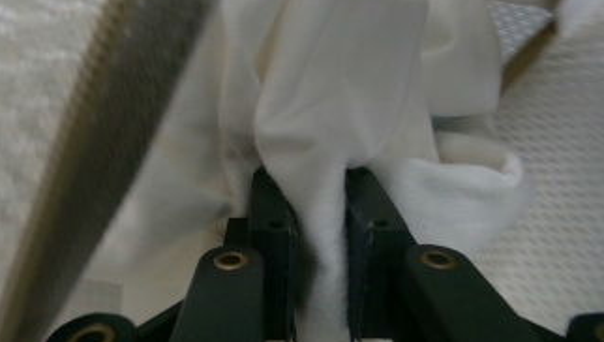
Operator: Between the white cloth at [338, 89] and the point at [522, 123], which is further from where the shot was taken?
[A] the point at [522, 123]
[B] the white cloth at [338, 89]
Robot: [A] the point at [522, 123]
Operator: I want to know how far the point at [392, 62] is from the camera.
[A] 3.0cm
[B] 10.2cm
[C] 19.0cm
[D] 5.5cm
Robot: [B] 10.2cm
Operator: What's the distance between the point at [430, 173] and the white cloth at [338, 89]?
[A] 6.4cm
[B] 3.1cm
[C] 13.1cm
[D] 1.5cm
Robot: [B] 3.1cm
